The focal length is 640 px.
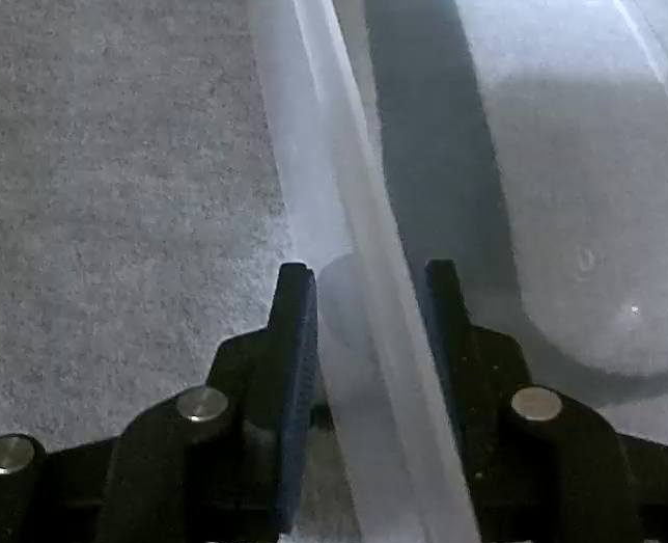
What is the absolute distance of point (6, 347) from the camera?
13.6 cm

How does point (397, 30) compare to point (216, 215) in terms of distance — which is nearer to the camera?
point (216, 215)

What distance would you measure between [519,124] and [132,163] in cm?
11.1

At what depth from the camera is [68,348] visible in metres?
0.14

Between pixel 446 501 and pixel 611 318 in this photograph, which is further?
pixel 611 318

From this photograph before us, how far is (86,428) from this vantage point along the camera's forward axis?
134mm

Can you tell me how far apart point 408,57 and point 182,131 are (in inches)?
2.83

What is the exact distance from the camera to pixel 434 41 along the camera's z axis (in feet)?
0.61

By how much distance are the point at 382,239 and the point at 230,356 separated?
3.0cm

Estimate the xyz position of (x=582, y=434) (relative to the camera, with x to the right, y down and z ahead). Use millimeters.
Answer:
(30, 21, 73)

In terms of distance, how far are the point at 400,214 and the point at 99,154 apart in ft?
0.26

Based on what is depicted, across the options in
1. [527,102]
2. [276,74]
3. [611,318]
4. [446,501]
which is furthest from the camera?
[527,102]

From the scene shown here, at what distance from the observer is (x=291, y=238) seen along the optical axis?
0.16 meters

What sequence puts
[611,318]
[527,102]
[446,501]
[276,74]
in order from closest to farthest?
[446,501], [276,74], [611,318], [527,102]

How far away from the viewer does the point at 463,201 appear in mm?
168

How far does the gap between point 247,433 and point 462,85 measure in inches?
5.40

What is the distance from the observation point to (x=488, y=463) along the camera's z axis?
0.242ft

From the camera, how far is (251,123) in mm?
166

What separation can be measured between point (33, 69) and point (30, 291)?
0.07 meters

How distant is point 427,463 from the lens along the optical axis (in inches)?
2.85

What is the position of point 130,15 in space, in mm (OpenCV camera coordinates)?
(-62, -73, 171)

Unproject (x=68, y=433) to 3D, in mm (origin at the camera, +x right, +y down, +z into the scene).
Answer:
(-59, 39, 132)

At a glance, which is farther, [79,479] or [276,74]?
[276,74]
